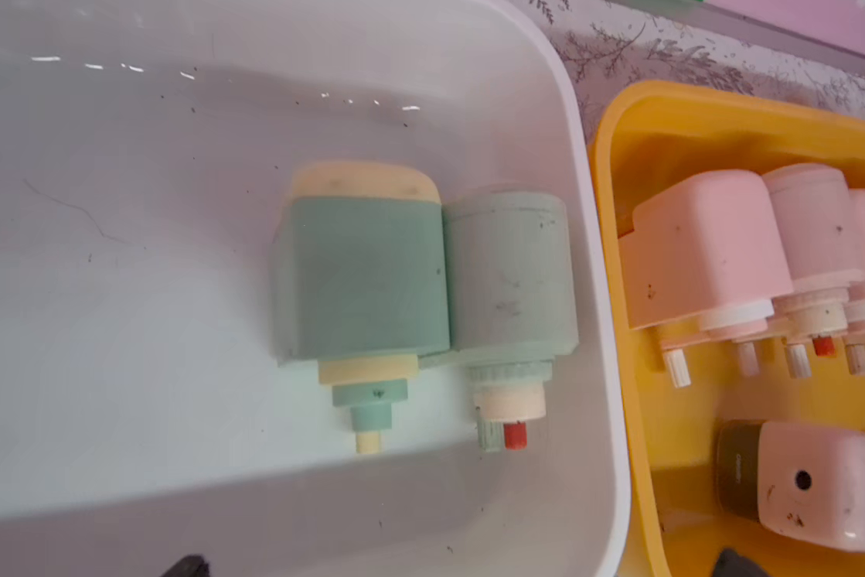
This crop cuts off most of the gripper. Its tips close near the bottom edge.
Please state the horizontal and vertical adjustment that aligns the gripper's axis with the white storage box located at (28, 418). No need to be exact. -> 16 cm to the left; 4 cm down.
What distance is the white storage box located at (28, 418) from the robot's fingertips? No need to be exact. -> Around 19 cm.
